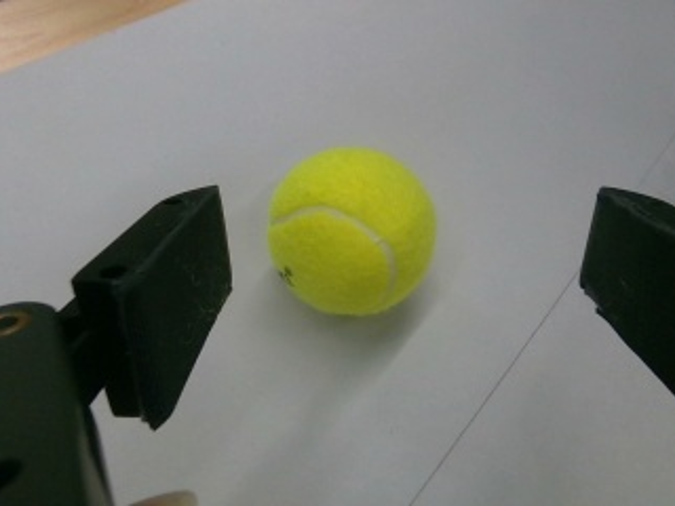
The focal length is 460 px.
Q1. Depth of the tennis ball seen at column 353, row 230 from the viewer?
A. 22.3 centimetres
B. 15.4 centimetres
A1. B. 15.4 centimetres

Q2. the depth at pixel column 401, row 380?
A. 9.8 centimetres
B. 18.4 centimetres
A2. B. 18.4 centimetres

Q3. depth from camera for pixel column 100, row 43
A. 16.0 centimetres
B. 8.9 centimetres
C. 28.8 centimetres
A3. C. 28.8 centimetres

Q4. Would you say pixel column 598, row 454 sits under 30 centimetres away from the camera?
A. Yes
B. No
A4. A. Yes

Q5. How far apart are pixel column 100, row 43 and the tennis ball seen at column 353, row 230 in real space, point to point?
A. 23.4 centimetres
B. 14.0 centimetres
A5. A. 23.4 centimetres

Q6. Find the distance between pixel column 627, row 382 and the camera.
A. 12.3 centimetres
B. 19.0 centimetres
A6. B. 19.0 centimetres

